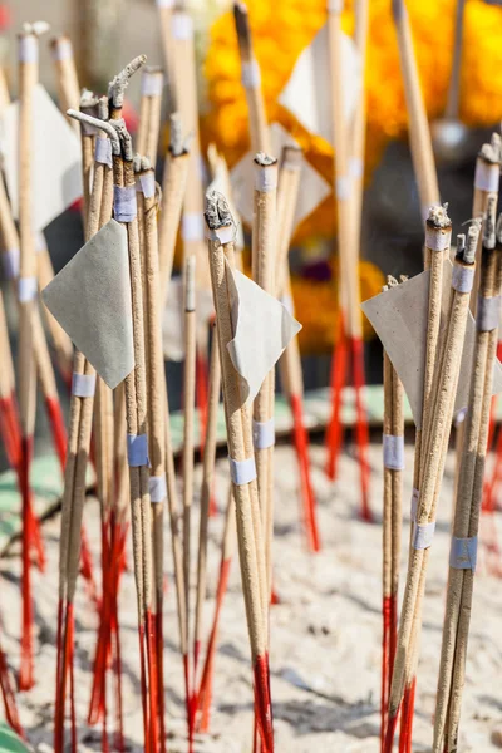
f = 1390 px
max dimension of the paper label wrapped on stick @ (98, 303) (meters) = 0.063
the burning incense tip @ (123, 80) maximum length (meters) = 0.023
width of the paper label wrapped on stick @ (98, 303) in scene (meters) = 0.035
the wooden incense stick @ (240, 466) span across (meters) = 0.008
